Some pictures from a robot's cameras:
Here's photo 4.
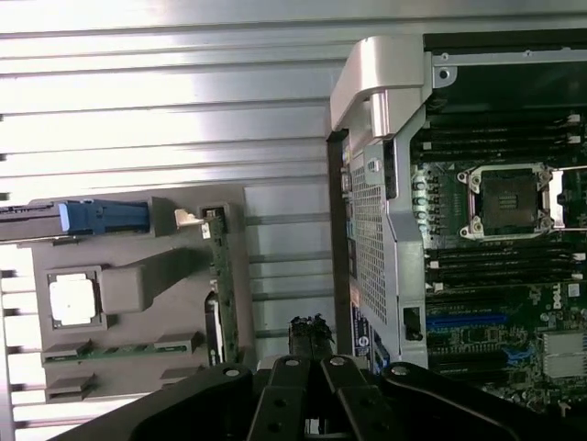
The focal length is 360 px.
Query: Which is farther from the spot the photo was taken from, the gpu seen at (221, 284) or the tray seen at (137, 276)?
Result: The gpu
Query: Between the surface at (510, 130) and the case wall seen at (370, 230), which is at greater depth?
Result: The surface at (510, 130)
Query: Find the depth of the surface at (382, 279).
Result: ~24.3 cm
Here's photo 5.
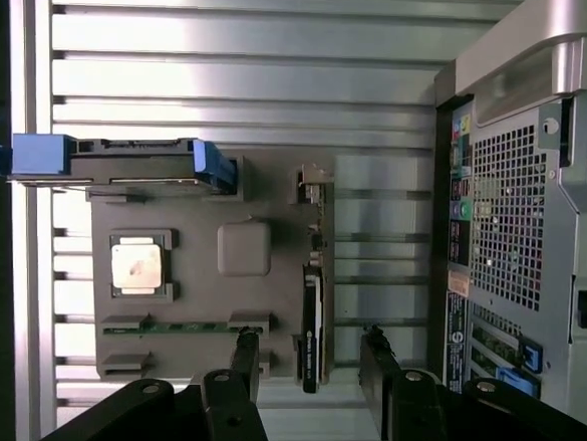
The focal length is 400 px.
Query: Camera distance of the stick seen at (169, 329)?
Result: ~34.1 cm
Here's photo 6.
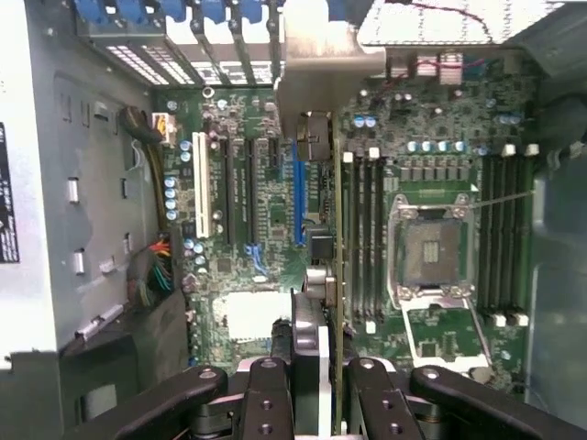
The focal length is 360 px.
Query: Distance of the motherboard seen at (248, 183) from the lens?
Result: ~30.6 cm
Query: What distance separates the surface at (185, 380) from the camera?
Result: ~9.5 cm
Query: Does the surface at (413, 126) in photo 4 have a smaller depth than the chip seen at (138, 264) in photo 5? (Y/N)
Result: Y
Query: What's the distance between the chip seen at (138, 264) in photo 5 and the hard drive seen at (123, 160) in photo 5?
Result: ~15.8 cm
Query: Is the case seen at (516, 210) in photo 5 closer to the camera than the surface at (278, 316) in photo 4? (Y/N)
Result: Y
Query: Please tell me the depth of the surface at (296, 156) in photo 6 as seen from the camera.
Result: ~30.5 cm
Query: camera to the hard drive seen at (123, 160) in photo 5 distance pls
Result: ~20.4 cm
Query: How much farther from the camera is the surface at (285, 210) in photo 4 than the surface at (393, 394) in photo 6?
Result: 28.8 cm
